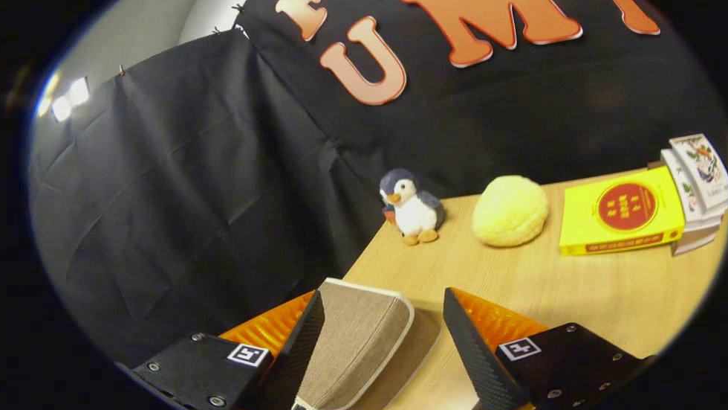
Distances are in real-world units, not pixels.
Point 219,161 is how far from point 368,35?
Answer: 78 cm.
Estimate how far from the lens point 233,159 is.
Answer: 91 cm.
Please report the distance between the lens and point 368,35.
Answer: 59 cm.
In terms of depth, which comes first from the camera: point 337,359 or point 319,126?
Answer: Point 337,359.
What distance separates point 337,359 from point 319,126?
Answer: 110 cm.
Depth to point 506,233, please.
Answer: 44 cm.
